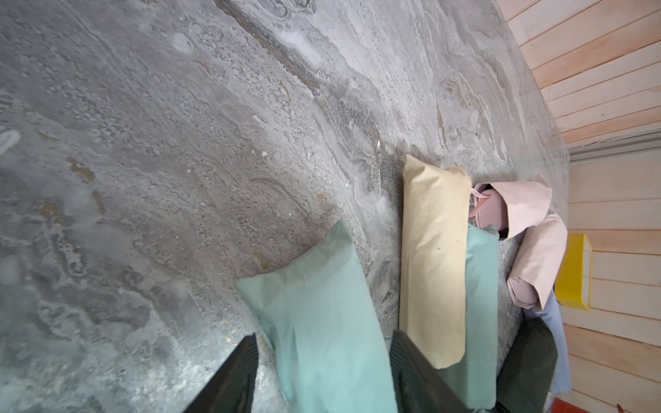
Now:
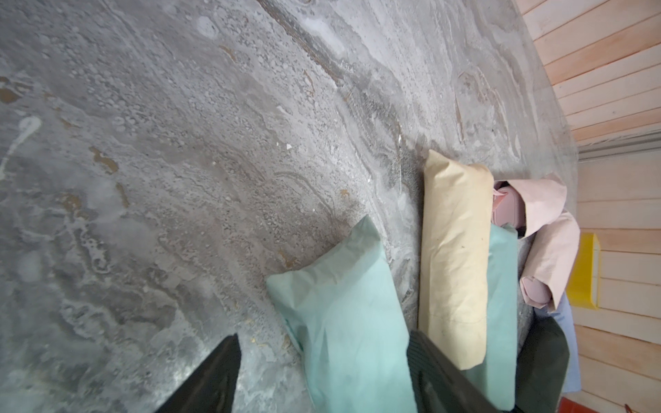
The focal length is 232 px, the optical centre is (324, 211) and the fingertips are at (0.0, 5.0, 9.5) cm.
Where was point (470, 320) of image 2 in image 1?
[446, 320]
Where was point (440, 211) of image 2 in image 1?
[417, 214]
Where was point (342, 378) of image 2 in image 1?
[312, 375]
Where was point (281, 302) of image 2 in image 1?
[251, 304]
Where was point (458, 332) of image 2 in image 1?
[435, 332]
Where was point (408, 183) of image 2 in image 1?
[388, 187]
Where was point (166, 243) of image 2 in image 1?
[141, 247]
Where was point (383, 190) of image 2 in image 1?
[361, 194]
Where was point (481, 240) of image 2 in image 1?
[457, 242]
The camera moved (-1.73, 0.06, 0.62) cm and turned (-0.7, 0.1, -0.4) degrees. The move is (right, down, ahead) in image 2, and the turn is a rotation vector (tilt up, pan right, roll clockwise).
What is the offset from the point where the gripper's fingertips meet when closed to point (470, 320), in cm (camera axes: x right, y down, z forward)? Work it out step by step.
Same point in image 1: (446, 320)
Lens distortion: small
Without the rotation = (446, 320) rotated by (0.7, -0.1, 0.4) degrees = (444, 317)
Disparity in x = 444 - 470 = -26 px
Pixels from centre = 444 - 324 = 120 px
Depth = (focal length × move right - pixels from centre × move ahead) / disparity = (232 × (-1.73) - 120 × 0.62) / (-26) = (-401.36 - 74.4) / (-26) = -475.76 / (-26) = 18.3 cm
Right of the camera ≈ 11.6 cm
Down from the camera ≈ 8.1 cm
Offset = (right, down, depth) - fingertips = (11.6, 8.1, 18.3) - (0.0, 5.0, 9.5) = (11.6, 3.1, 8.8) cm
Between the fingers? no
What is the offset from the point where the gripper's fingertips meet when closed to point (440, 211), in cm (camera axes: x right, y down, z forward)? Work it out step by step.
Same point in image 1: (417, 214)
Lens distortion: small
Without the rotation = (417, 214) rotated by (0.7, -0.1, 0.4) degrees = (417, 212)
Disparity in x = 417 - 440 = -23 px
Pixels from centre = 417 - 324 = 93 px
Depth = (focal length × move right - pixels from centre × move ahead) / disparity = (232 × (-1.73) - 93 × 0.62) / (-23) = (-401.36 - 57.66) / (-23) = -459.02 / (-23) = 20.0 cm
Right of the camera = (x - centre x) × depth / focal length = (440 - 324) × 20.0 / 232 = 10.0 cm
Down from the camera = (y - centre y) × depth / focal length = (211 - 211) × 20.0 / 232 = 0.0 cm
Offset = (right, down, depth) - fingertips = (10.0, 0.0, 20.0) - (0.0, 5.0, 9.5) = (10.0, -5.0, 10.5) cm
Between the fingers? no
